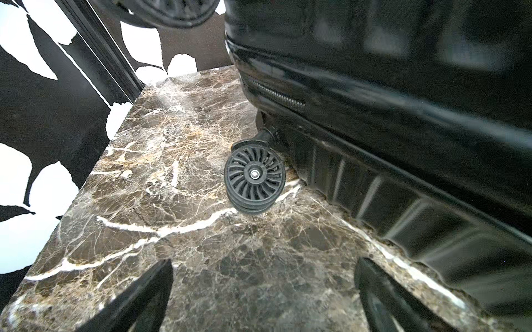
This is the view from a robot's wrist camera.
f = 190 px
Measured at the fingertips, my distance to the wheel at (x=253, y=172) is 7.7 cm.
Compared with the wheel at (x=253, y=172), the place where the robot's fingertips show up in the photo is lower.
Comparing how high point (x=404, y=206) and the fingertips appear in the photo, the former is higher.
